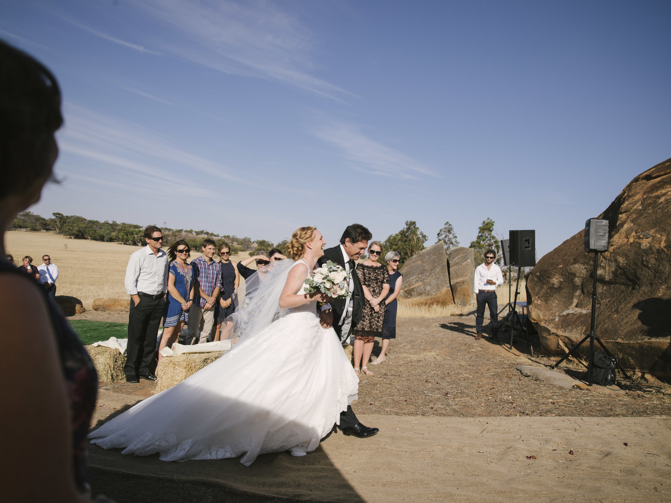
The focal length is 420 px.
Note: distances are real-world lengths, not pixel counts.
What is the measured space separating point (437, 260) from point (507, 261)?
5246 mm

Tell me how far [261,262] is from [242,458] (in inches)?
235

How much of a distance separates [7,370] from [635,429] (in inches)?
238

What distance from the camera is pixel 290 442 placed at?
4.11 m

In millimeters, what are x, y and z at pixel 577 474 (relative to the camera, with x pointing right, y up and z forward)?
(2234, -2066, 3823)

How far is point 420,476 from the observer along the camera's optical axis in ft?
12.5

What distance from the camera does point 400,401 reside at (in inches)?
253

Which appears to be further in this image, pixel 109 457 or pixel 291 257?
pixel 291 257

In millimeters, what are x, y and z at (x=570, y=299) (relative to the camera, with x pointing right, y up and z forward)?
(4984, -1030, 8773)

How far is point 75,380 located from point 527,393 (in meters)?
6.91

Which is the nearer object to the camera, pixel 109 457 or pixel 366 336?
pixel 109 457

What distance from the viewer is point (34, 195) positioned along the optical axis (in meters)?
0.99

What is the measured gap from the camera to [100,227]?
66.3 m

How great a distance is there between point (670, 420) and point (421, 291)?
12696 mm

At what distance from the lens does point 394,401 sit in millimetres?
6427

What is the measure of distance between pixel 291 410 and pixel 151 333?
3.94 meters

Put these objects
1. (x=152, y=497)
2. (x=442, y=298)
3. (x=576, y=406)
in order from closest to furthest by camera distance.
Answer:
(x=152, y=497) → (x=576, y=406) → (x=442, y=298)

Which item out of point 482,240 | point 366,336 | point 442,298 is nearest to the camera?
point 366,336

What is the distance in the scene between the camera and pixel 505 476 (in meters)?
3.80

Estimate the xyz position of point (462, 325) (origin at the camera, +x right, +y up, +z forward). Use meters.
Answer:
(4.07, -2.38, 13.34)

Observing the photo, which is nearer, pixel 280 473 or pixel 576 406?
pixel 280 473

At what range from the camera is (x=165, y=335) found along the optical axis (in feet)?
25.0

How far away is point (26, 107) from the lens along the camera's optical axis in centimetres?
89
